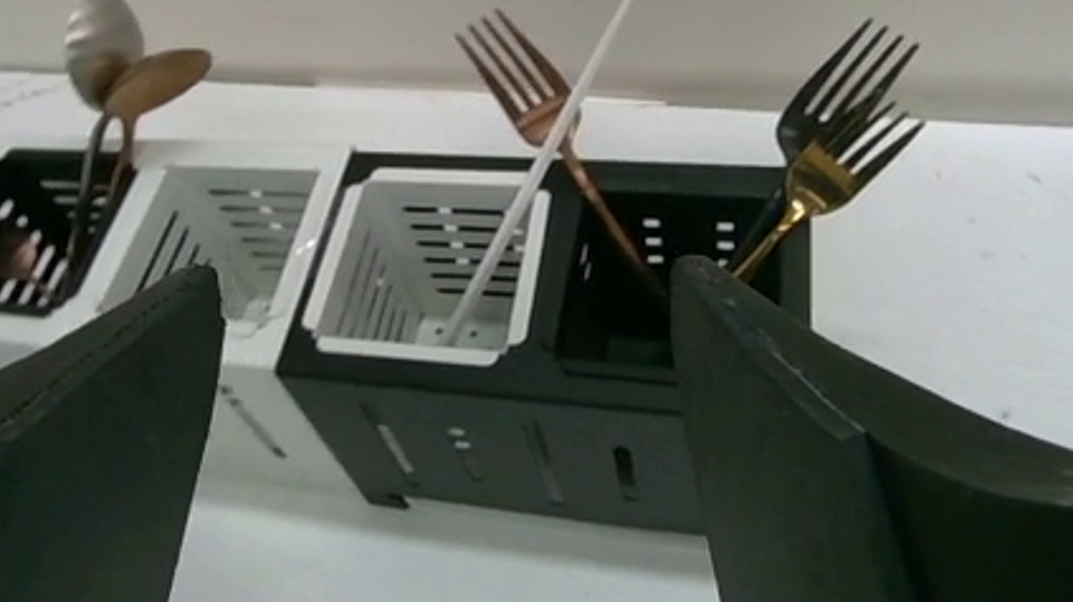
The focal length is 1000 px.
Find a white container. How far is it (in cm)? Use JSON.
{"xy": [416, 228], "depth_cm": 43.5}
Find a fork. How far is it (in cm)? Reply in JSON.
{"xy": [833, 170], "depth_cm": 34.9}
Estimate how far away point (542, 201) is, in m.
0.39
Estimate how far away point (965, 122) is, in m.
0.54
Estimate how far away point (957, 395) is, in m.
0.44
